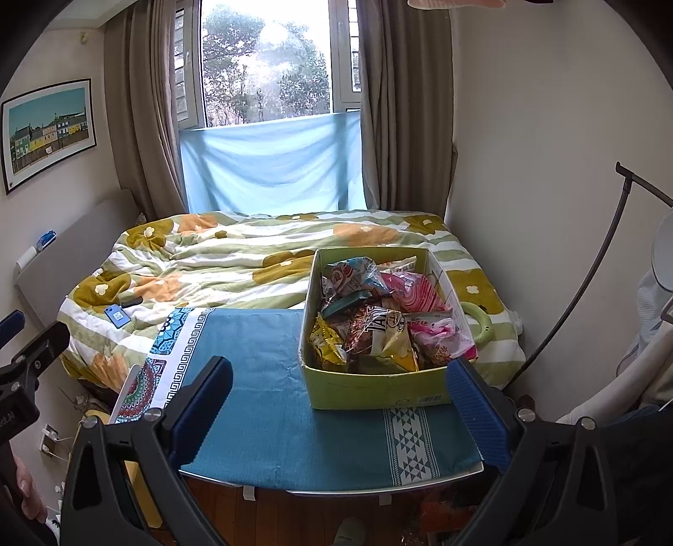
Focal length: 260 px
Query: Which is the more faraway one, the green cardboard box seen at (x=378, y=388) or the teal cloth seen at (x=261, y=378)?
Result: teal cloth
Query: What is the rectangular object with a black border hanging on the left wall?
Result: It is a framed picture of a row of buildings.
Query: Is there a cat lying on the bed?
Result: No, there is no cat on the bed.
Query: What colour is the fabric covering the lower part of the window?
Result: Light blue
